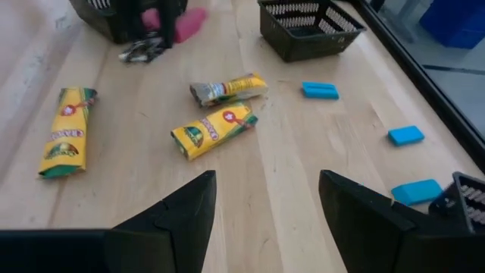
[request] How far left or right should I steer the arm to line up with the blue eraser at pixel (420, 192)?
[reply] Right by 18.6 cm
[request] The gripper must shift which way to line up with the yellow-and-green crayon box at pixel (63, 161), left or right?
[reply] Left
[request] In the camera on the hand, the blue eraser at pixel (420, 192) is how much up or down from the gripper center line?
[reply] Down by 9.6 cm
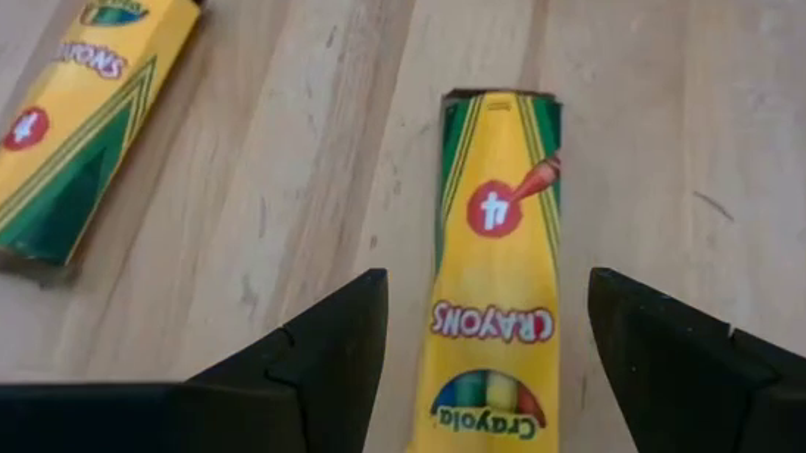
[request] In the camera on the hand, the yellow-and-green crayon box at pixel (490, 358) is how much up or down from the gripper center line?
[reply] Down by 1.7 cm
